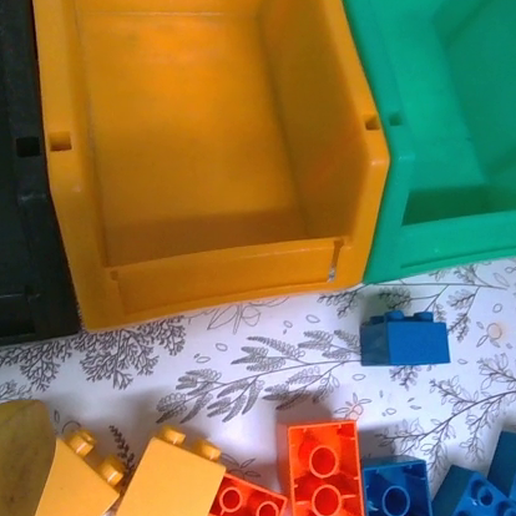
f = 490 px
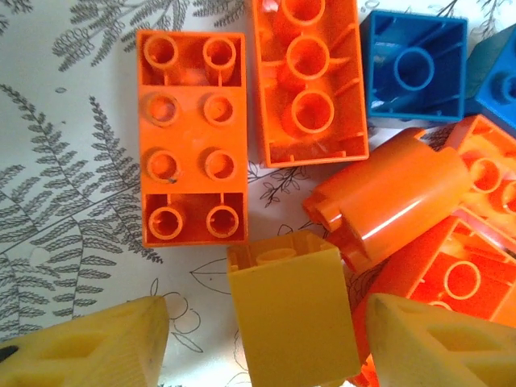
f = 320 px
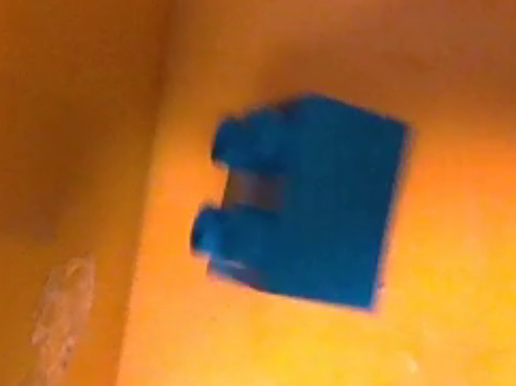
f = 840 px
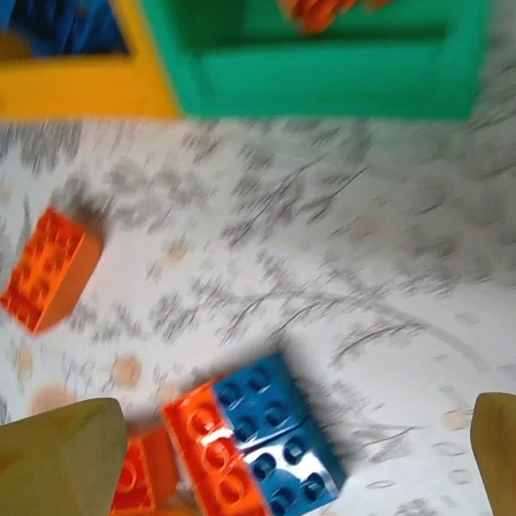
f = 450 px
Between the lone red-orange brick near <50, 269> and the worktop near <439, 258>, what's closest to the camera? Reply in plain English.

The worktop sits closer.

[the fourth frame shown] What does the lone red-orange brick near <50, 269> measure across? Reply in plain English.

Looks like 3.6 cm.

